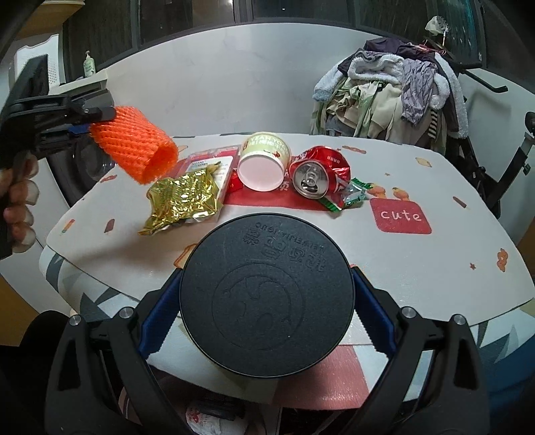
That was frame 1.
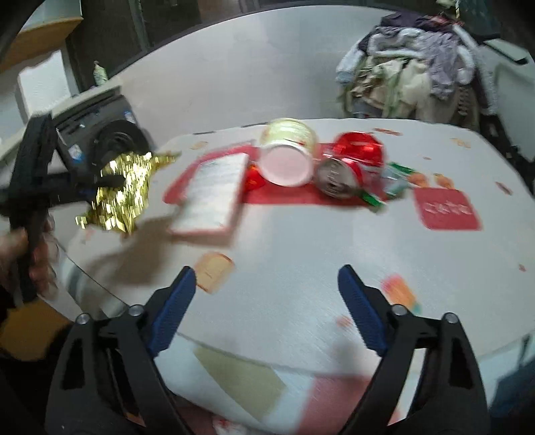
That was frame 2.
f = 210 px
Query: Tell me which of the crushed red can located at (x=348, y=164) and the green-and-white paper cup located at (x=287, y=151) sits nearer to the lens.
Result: the crushed red can
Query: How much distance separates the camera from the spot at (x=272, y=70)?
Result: approximately 36.4 inches
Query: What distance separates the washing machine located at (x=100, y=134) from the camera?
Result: approximately 29.3 inches
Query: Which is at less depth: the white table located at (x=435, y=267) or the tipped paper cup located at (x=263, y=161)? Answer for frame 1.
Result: the white table
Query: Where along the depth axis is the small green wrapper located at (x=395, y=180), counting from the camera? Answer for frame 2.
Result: approximately 8.4 inches
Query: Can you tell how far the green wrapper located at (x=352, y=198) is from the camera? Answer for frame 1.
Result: approximately 10.9 inches
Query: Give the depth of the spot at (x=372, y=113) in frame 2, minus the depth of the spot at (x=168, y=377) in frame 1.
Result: 21.7 inches
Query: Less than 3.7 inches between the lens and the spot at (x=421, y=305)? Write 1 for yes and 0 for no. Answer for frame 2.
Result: 0
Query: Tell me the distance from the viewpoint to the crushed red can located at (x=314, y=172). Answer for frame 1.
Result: approximately 10.3 inches
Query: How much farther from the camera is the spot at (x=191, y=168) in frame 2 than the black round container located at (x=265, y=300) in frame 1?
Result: 12.7 inches
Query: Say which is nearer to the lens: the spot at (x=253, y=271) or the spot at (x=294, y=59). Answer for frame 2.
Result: the spot at (x=253, y=271)
